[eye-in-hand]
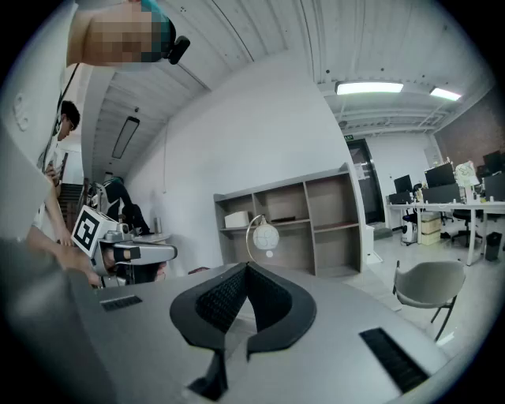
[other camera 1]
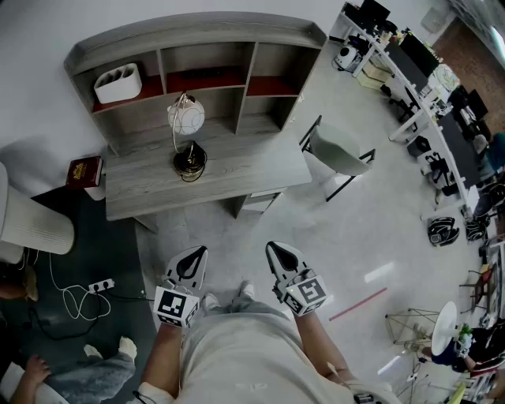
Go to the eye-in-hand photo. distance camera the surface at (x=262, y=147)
891 mm or so.
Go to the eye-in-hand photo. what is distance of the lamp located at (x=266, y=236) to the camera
Close to 558 mm.
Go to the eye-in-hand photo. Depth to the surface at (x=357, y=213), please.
Its depth is about 505 mm.
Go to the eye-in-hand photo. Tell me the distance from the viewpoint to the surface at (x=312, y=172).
About 738 mm from the camera.
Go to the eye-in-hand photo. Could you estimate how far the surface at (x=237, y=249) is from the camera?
Approximately 935 mm.
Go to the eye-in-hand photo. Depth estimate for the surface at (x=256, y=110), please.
Its depth is about 928 mm.
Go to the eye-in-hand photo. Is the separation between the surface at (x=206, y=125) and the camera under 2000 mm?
Yes.
